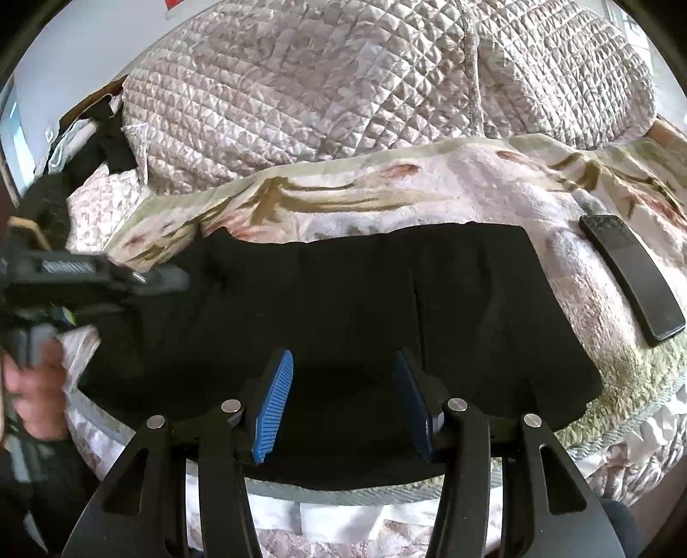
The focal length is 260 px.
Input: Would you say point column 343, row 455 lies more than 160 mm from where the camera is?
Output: No
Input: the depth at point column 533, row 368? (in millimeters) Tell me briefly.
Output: The distance from the camera to point column 533, row 368 is 112 mm.
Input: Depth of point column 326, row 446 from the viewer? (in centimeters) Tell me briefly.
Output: The estimated depth of point column 326, row 446 from the camera is 11.8 cm.
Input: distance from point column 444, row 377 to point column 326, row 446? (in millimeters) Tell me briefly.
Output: Between point column 444, row 377 and point column 326, row 446, the distance is 70 mm.
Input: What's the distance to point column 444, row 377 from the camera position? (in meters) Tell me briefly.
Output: The range from the camera to point column 444, row 377 is 0.124 m.
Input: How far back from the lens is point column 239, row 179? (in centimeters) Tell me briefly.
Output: Point column 239, row 179 is at a depth of 49.0 cm.
